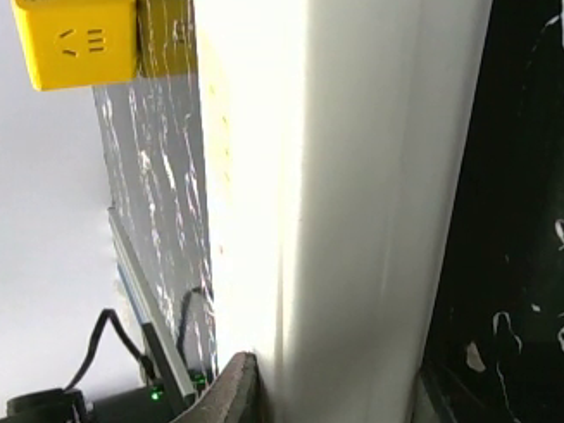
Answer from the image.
### Give me the depth of point (71, 392).
A. 547 mm
B. 278 mm
A

### Camera-to-point (304, 47) range?
A. 51 mm
B. 18 mm
C. 30 mm
D. 86 mm
D

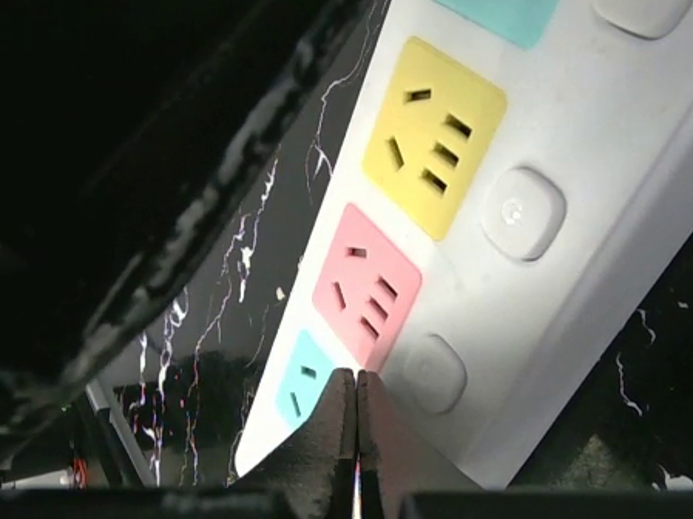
### Give me the depth of point (269, 434).
A. 396 mm
B. 195 mm
C. 97 mm
D. 801 mm
B

### Camera-to-point (445, 153) range?
A. 131 mm
B. 80 mm
A

